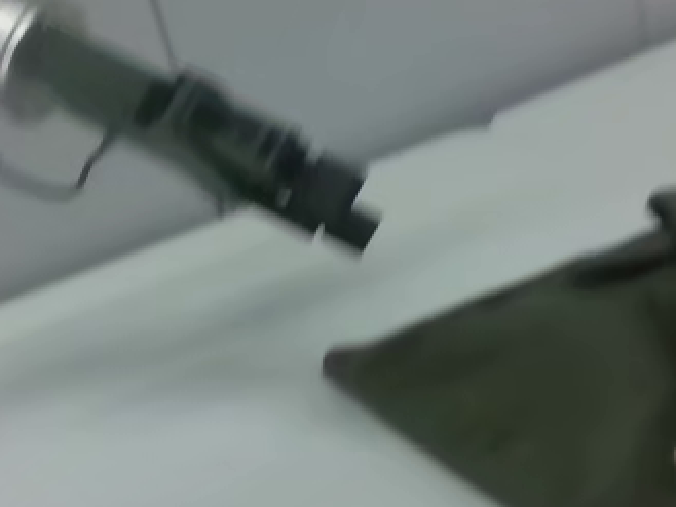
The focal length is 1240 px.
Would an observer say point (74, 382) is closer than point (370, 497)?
No

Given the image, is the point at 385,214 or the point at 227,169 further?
the point at 385,214

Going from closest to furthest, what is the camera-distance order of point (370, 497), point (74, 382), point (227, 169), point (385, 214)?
point (370, 497)
point (227, 169)
point (74, 382)
point (385, 214)

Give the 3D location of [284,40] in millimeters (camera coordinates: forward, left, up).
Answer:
(908, 39, 155)

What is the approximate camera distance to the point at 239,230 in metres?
0.85

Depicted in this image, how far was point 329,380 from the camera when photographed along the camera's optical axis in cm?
56.2

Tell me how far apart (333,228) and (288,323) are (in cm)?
9.2

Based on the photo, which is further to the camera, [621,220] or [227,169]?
[621,220]

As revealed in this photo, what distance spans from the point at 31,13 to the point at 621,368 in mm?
283

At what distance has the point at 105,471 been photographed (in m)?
0.55

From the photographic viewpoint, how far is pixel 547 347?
518 mm

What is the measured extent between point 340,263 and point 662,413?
0.30 meters

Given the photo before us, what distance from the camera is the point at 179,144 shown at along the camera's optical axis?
551 mm

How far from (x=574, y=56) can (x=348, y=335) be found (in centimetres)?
48.4

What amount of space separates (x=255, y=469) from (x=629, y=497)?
0.535ft

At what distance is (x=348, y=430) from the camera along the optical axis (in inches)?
20.55

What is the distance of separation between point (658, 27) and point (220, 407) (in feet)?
2.04

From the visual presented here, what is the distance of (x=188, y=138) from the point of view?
55.0cm

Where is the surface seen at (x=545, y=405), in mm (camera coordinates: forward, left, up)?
(478, -78, -58)

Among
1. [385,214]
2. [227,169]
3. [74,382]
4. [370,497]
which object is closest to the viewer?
[370,497]

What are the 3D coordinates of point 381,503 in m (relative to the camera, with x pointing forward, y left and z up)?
(0.460, -0.016, -0.093)

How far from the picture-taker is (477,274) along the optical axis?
0.65 metres

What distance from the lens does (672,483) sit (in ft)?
1.35
